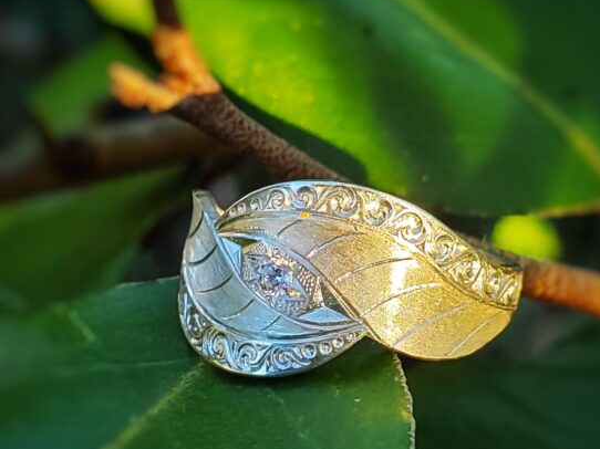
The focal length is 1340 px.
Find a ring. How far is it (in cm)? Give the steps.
Position in the image: (334, 281)
Opposite edges: (182, 274), (520, 288)
Size in pixels = √((520 − 182)² + (288 − 274)²) = 338 px
Physical size ≈ 2.0 cm
Depth = focal length × physical size / size in pixels = 1340 × 2.0 / 338 = 7.9 cm
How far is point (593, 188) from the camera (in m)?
0.09
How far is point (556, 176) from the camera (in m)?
0.09
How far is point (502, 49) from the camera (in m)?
0.10
